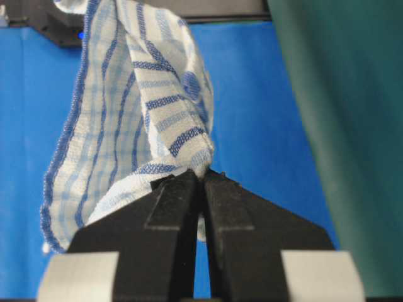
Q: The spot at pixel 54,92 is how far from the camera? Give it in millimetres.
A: 417
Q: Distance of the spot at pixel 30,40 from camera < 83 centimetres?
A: Yes.
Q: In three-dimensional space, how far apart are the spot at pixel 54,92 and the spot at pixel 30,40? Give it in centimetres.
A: 6.3
